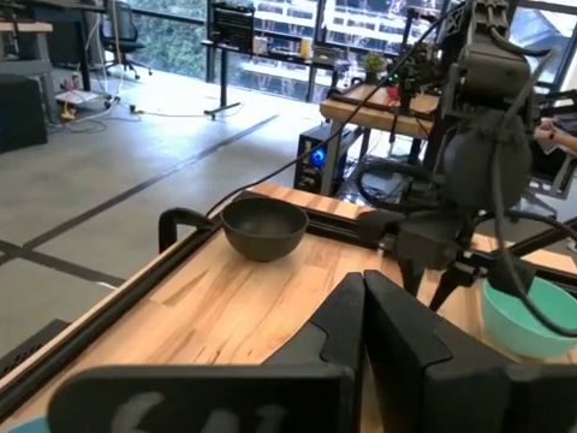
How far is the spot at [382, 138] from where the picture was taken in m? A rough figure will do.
Its depth is about 3.4 metres.
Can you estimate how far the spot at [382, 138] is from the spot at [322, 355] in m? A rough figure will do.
I get 3.5 metres.
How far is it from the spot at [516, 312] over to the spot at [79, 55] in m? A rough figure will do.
Best guess: 4.8 metres.
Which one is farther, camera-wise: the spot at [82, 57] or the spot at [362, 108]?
The spot at [82, 57] lies farther out.
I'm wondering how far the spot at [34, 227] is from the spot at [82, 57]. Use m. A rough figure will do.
approx 2.7 metres
